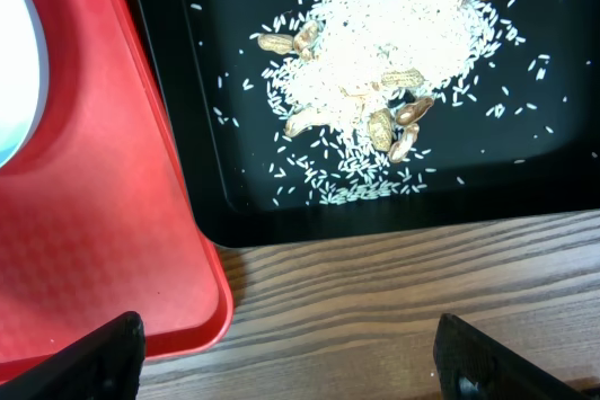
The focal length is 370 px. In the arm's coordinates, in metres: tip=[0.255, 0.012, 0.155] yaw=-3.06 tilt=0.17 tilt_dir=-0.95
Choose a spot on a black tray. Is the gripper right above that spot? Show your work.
Black tray: pixel (587, 27)
Where the gripper would land: (311, 182)
Gap right in the image ≈ 0.154 m
Gap up in the image ≈ 0.097 m
Image right, in the arm's axes = (cos(yaw), sin(yaw)) = (cos(-3.06), sin(-3.06)) = (-0.997, -0.082)
Image up, in the arm's axes = (-sin(yaw), cos(yaw)) = (0.082, -0.997)
Move = gap right · image right + gap up · image up = 0.154 · (-0.997, -0.082) + 0.097 · (0.082, -0.997) = (-0.146, -0.109) m
New position = tip + move = (0.255, 0.012) + (-0.146, -0.109) = (0.109, -0.097) m
Length of the move = √((-0.146)² + (-0.109)²) = 0.182 m
Lined up (within 0.02 m)? 0.182 ≥ 0.02, so no
